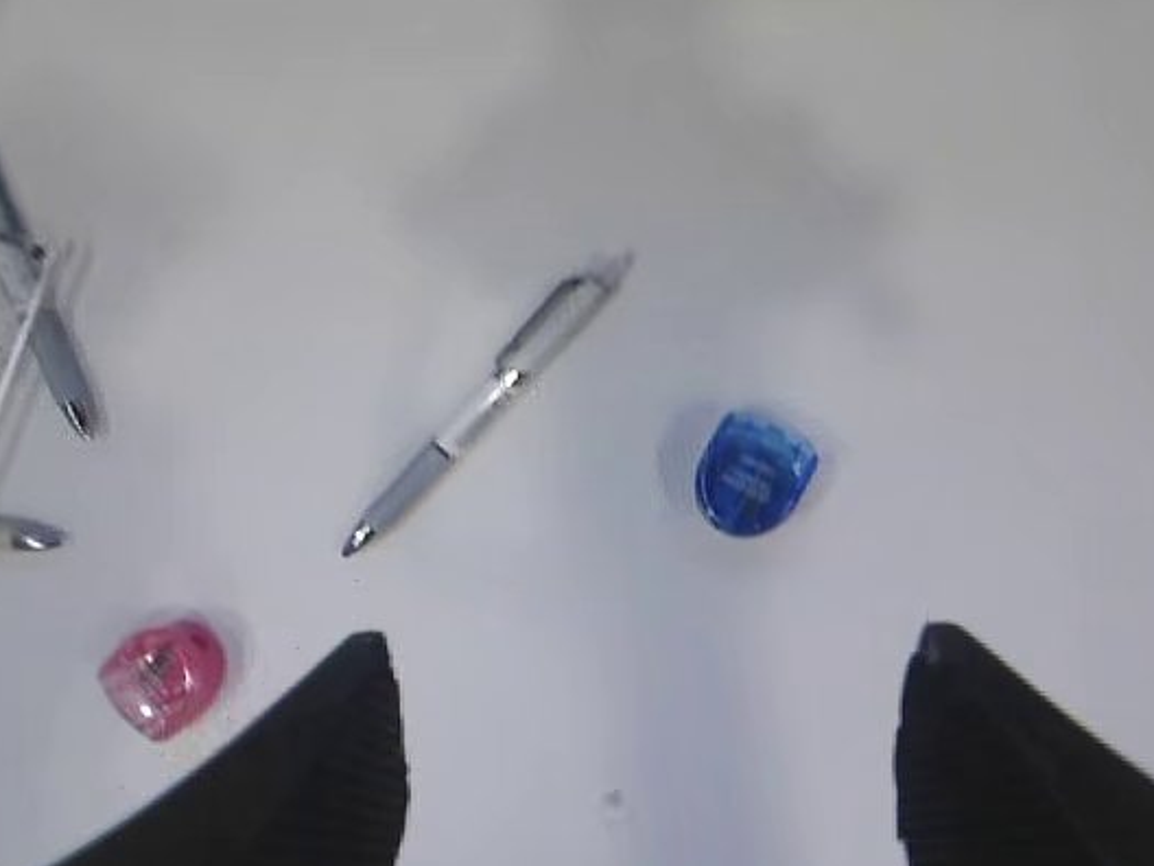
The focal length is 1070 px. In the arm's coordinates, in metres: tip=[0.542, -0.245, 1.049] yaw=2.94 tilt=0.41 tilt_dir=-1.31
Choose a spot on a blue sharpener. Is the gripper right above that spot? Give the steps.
Blue sharpener: pixel (750, 471)
Spot straight below the gripper: (764, 464)
Offset right in the image ≈ -0.005 m
Offset up in the image ≈ -0.002 m
Image right, in the arm's axes = (cos(yaw), sin(yaw)) = (cos(2.94), sin(2.94)) = (-0.980, 0.200)
Image up, in the arm's axes = (-sin(yaw), cos(yaw)) = (-0.200, -0.980)
Move = offset right · image right + offset up · image up = -0.005 · (-0.980, 0.200) + (-0.002) · (-0.200, -0.980) = (0.005, 0.001) m
Goal = tip + move = (0.542, -0.245) + (0.005, 0.001) = (0.547, -0.244) m
Length of the move = √(0.005² + 0.001²) = 0.005 m
Lined up (within 0.02 m)? 0.005 < 0.02, so yes
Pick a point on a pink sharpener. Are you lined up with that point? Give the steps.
Pink sharpener: pixel (165, 676)
Spot straight below the gripper: (764, 464)
Offset right in the image ≈ -0.216 m
Offset up in the image ≈ -0.079 m
Image right, in the arm's axes = (cos(yaw), sin(yaw)) = (cos(2.94), sin(2.94)) = (-0.980, 0.200)
Image up, in the arm's axes = (-sin(yaw), cos(yaw)) = (-0.200, -0.980)
Move = offset right · image right + offset up · image up = -0.216 · (-0.980, 0.200) + (-0.079) · (-0.200, -0.980) = (0.227, 0.034) m
Goal = tip + move = (0.542, -0.245) + (0.227, 0.034) = (0.769, -0.211) m
Length of the move = √(0.227² + 0.034²) = 0.230 m
Lined up (within 0.02 m)? 0.230 ≥ 0.02, so no
